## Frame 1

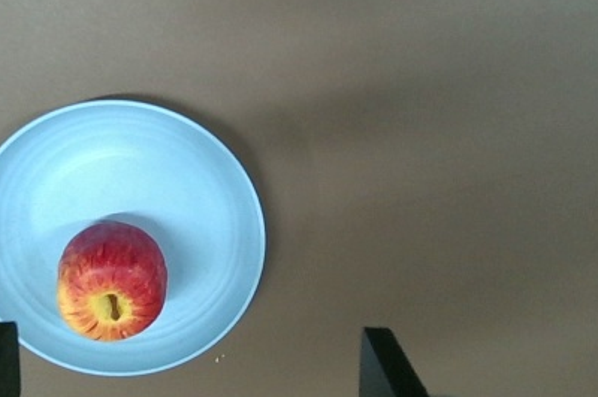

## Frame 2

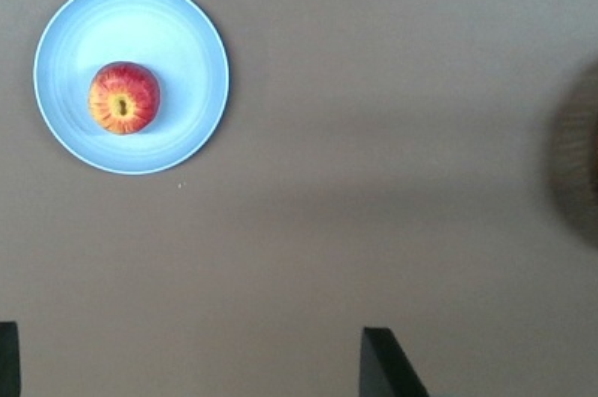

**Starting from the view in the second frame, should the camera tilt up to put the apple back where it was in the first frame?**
Yes

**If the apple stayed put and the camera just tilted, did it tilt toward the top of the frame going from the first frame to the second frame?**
No

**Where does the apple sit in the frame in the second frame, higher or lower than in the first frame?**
Higher

